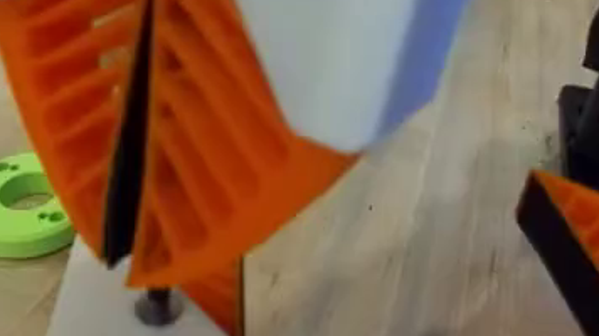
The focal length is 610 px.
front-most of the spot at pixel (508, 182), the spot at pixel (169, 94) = spot at pixel (169, 94)
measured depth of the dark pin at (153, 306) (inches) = 4.4
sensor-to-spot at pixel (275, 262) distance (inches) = 15.3
